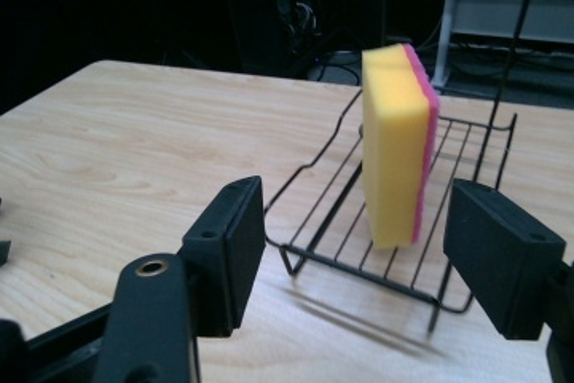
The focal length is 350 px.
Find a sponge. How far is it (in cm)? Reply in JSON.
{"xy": [401, 102], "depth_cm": 16.7}
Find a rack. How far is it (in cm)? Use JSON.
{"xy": [326, 238], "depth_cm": 29.2}
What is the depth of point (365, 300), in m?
0.248
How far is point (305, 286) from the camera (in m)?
0.261
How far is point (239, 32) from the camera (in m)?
1.723
